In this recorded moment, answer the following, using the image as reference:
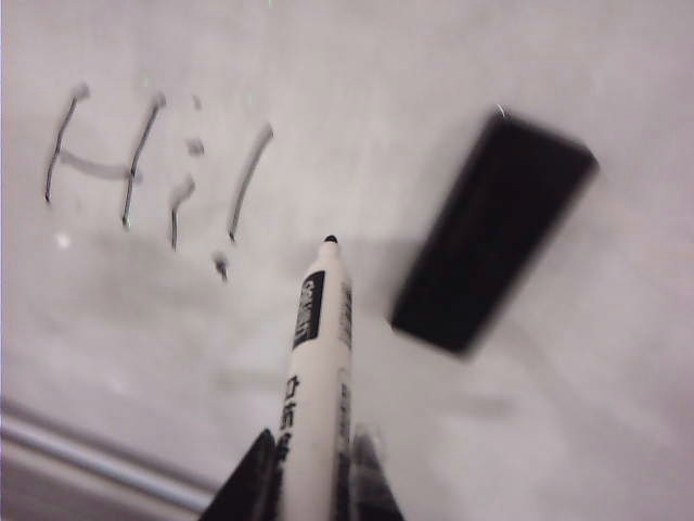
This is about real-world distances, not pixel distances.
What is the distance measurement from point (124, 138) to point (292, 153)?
97 millimetres

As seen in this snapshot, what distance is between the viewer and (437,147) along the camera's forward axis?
24.7cm

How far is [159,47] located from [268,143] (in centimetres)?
7.1

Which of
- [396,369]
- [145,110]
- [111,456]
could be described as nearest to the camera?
[145,110]

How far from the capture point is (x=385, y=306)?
0.294m

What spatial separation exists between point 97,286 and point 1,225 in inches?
2.80

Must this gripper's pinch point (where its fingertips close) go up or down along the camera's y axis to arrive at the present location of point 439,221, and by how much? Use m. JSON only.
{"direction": "up", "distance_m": 0.057}

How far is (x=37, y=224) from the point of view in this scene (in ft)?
1.033

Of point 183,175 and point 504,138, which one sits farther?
point 183,175

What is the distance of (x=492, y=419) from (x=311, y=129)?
0.692 feet

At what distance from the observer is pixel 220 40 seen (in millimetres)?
244

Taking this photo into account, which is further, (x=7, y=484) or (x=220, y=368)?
(x=7, y=484)

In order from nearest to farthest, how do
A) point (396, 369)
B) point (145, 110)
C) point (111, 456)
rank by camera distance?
1. point (145, 110)
2. point (396, 369)
3. point (111, 456)

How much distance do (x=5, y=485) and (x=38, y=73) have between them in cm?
31.7

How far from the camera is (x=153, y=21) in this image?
0.806 feet

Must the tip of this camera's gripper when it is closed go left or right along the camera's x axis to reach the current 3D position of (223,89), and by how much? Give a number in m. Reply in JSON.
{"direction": "left", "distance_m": 0.058}

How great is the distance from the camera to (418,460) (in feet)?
1.131

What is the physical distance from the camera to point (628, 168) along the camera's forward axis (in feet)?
0.767

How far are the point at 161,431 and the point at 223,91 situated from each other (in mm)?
268

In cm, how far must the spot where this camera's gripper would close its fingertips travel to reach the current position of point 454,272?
16.8

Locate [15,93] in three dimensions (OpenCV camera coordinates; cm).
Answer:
(-18.9, -9.3, 27.7)

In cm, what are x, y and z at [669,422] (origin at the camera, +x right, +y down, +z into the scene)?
(18.6, 9.7, 29.1)

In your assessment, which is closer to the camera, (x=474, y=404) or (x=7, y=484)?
(x=474, y=404)

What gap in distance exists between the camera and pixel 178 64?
0.830 ft

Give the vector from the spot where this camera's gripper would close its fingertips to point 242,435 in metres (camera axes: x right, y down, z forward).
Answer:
(-0.074, 0.095, 0.273)

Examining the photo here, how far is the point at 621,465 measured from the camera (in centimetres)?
31.2

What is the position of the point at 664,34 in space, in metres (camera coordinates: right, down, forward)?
(0.131, -0.095, 0.208)
